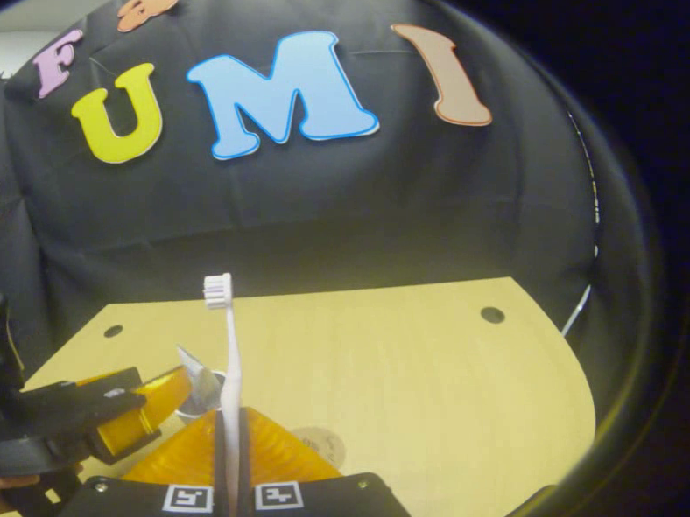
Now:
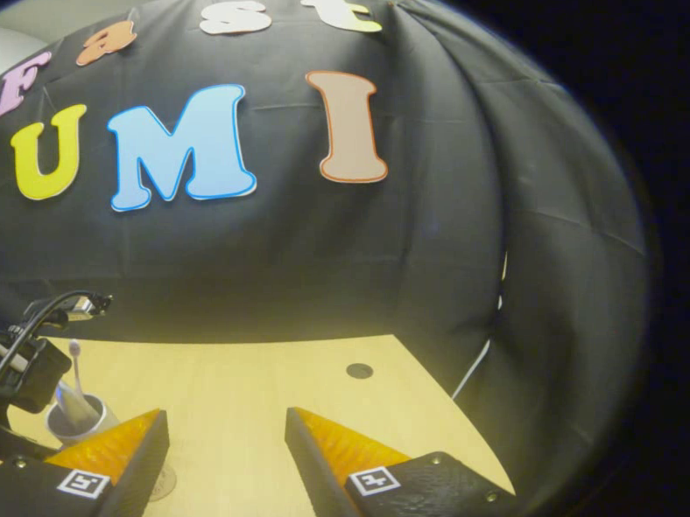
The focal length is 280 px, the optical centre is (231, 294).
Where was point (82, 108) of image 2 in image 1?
[148, 66]
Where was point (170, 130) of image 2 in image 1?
[265, 75]
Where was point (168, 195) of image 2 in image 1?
[280, 137]
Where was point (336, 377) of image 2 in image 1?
[473, 321]
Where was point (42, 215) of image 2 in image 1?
[129, 177]
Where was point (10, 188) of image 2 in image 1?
[85, 157]
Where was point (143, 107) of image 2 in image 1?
[224, 55]
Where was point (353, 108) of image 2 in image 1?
[445, 56]
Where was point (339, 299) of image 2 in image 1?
[464, 242]
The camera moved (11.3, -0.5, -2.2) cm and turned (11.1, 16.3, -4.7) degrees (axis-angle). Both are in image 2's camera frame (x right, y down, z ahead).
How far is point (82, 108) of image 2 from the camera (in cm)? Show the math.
Same point in image 1: (148, 66)
Lens distortion: too large to triangulate
Estimated depth ≈ 52.4 cm
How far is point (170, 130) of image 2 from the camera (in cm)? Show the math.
Same point in image 1: (265, 75)
Lens distortion: too large to triangulate
Estimated depth ≈ 50.3 cm
